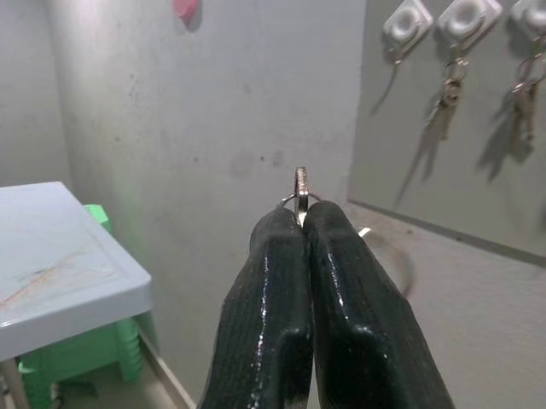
- Which one is more in the foreground, the spot at pixel (363, 129) or the spot at pixel (512, 313)?
Options: the spot at pixel (512, 313) | the spot at pixel (363, 129)
- the spot at pixel (512, 313)
- At what distance from the camera does the spot at pixel (533, 33) appear?
Options: 12.7 centimetres | 27.0 centimetres | 18.5 centimetres | 39.4 centimetres
- 27.0 centimetres
- The spot at pixel (414, 135) from the spot at pixel (438, 83), distance?
Options: 1.6 centimetres | 10.2 centimetres | 5.5 centimetres | 2.9 centimetres
- 5.5 centimetres
- Find the distance between the spot at pixel (533, 33) and the spot at pixel (512, 313).
Options: 7.2 centimetres | 44.4 centimetres | 24.2 centimetres | 13.2 centimetres
- 24.2 centimetres
- Is it more than 30 centimetres from the camera to the spot at pixel (414, 135)?
Options: Yes | No
- Yes
